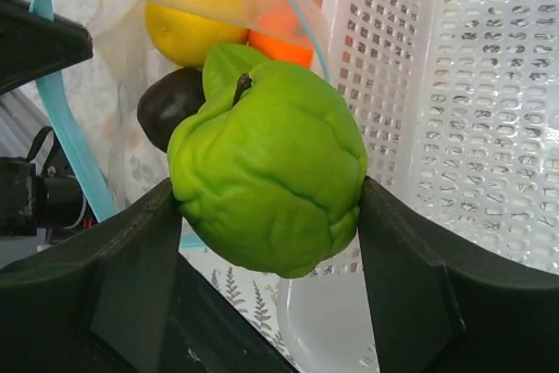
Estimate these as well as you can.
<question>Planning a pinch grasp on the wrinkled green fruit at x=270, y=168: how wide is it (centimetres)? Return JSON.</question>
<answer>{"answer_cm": 6.2}</answer>
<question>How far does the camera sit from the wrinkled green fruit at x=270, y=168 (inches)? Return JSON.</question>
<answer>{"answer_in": 4.5}</answer>
